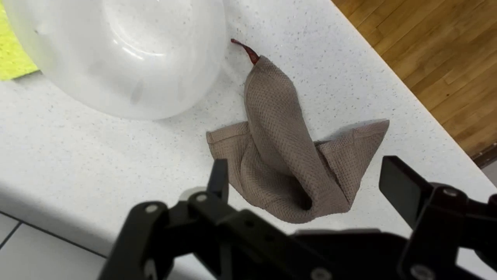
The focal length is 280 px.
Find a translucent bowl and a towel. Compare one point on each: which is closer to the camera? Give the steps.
Translucent bowl: pixel (128, 53), depth ≈ 35.6 cm
Towel: pixel (296, 175), depth ≈ 32.0 cm
Comparison: 32.0 < 35.6
Answer: towel
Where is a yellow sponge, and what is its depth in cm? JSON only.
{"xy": [18, 65], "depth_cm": 35.4}
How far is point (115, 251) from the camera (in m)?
0.087
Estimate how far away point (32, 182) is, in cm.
48.7
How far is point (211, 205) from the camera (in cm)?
11.0
